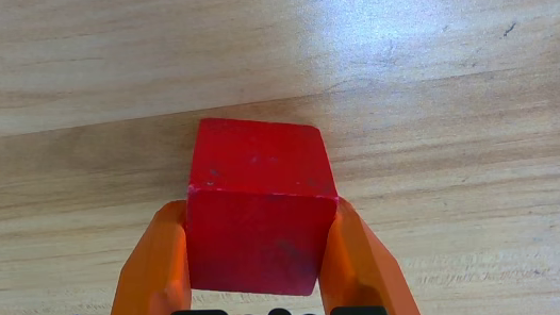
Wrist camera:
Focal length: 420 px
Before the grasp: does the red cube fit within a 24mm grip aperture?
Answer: No
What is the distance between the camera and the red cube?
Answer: 114mm
